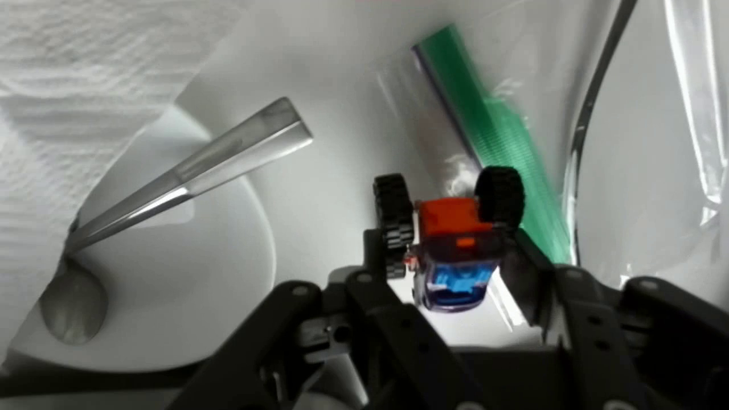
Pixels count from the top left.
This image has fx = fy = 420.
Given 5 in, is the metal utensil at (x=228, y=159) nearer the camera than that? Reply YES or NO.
NO

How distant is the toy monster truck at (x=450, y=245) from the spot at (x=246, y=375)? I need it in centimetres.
8.2

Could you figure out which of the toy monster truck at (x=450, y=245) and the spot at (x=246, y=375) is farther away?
toy monster truck at (x=450, y=245)

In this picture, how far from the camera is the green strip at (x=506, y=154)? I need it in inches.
6.9

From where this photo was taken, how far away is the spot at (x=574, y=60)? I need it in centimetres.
16.3

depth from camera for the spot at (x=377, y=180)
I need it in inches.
6.1

